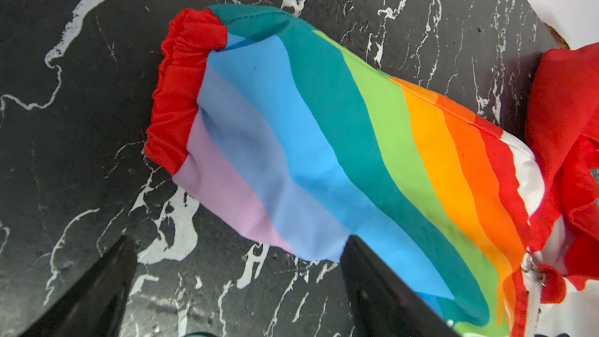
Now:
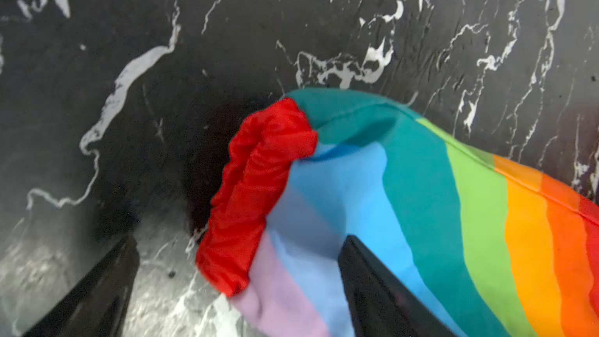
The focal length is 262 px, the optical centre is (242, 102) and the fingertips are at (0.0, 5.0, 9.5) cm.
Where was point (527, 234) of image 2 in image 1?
[432, 140]
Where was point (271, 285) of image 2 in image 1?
[206, 156]
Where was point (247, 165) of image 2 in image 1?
[174, 51]
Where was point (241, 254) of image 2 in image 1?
[179, 129]
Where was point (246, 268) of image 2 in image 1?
[183, 142]
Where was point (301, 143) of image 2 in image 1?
[214, 32]
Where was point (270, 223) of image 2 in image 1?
[200, 104]
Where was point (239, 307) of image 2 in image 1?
[182, 181]
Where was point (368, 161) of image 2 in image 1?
[270, 49]
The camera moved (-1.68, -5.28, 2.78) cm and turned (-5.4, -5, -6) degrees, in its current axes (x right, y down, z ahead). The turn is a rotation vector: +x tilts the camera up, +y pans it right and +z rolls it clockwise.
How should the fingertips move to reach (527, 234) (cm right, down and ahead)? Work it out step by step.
In image 1: (432, 140)
Lens distortion: small
Without the rotation = (432, 140) rotated by (5.4, 5, 6) degrees = (462, 139)
Parallax in y = 139 - 234 = -95 px
Pixels from centre = 139 - 102 = 37 px
Depth = (focal length × move down - pixels from centre × move ahead) / parallax = (262 × (-5.28) - 37 × 2.78) / (-95) = (-1383.36 - 102.86) / (-95) = -1486.22 / (-95) = 15.6 cm
Right of the camera ≈ 17.0 cm
Down from the camera ≈ 7.4 cm
Offset = (right, down, depth) - fingertips = (17.0, 7.4, 15.6) - (0.0, 5.0, 9.5) = (17.0, 2.4, 6.1) cm
Between the fingers? no
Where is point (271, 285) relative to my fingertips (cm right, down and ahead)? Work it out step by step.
In image 1: (206, 156)
Lens distortion: small
Without the rotation = (206, 156) rotated by (5.4, 5, 6) degrees = (225, 128)
Parallax in y = 128 - 285 = -157 px
Pixels from centre = 128 - 102 = 26 px
Depth = (focal length × move down - pixels from centre × move ahead) / parallax = (262 × (-5.28) - 26 × 2.78) / (-157) = (-1383.36 - 72.28) / (-157) = -1455.64 / (-157) = 9.3 cm
Right of the camera ≈ 1.0 cm
Down from the camera ≈ 6.0 cm
Offset = (right, down, depth) - fingertips = (1.0, 6.0, 9.3) - (0.0, 5.0, 9.5) = (1.0, 1.0, -0.2) cm
Between the fingers? yes
